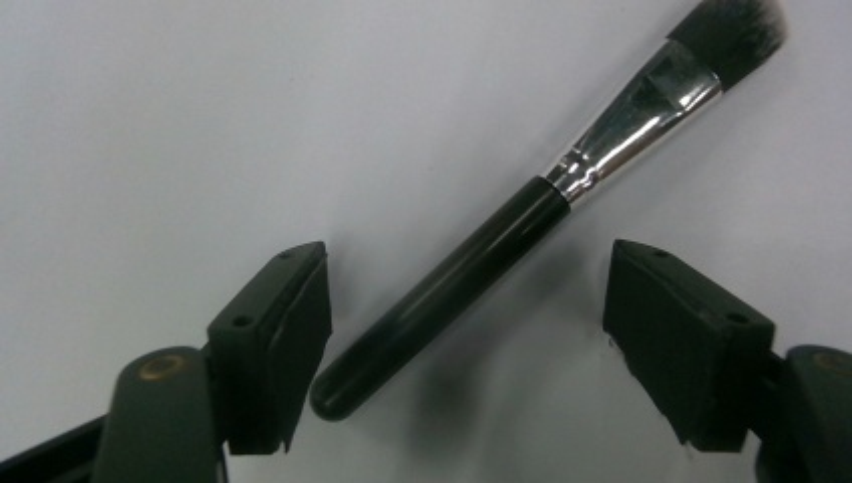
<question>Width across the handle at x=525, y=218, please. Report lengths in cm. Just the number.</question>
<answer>1.0</answer>
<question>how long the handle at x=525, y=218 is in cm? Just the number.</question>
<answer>7.1</answer>
